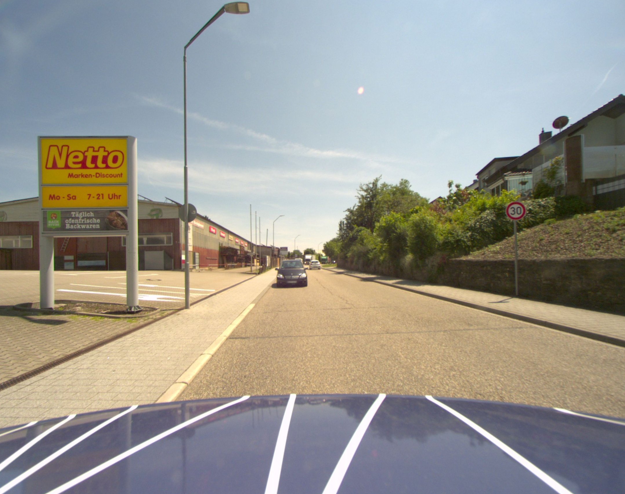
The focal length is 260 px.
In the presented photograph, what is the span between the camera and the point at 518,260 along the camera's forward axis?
32.7ft

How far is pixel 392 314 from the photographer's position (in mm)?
7731

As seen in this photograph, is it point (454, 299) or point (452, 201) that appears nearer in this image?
point (454, 299)

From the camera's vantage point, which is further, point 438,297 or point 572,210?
point 572,210

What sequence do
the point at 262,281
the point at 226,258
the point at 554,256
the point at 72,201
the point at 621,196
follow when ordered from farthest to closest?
the point at 226,258
the point at 262,281
the point at 621,196
the point at 554,256
the point at 72,201

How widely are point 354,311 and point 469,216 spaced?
9967mm

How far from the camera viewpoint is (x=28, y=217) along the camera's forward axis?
24453mm

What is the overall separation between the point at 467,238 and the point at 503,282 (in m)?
4.17

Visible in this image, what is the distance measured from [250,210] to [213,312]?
20380 millimetres

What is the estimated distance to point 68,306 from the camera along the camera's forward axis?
7157 millimetres

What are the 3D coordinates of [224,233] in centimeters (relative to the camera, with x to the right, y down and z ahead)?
(-1447, -214, 4199)

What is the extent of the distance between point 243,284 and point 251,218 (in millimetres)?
12101

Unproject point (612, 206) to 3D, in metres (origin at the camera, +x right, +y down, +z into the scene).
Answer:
(13.07, -1.72, 12.74)

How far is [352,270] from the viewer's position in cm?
3078

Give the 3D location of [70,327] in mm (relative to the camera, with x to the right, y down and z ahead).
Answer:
(-5537, 1822, 5524)

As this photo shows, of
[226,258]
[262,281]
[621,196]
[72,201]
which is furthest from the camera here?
[226,258]

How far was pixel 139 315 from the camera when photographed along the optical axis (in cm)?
682

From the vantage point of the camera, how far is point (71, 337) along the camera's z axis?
16.2ft

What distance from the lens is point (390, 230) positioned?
748 inches

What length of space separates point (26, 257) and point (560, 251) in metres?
39.7

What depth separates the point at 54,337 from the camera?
4865 mm

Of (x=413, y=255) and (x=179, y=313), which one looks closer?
(x=179, y=313)

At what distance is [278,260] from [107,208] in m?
47.2
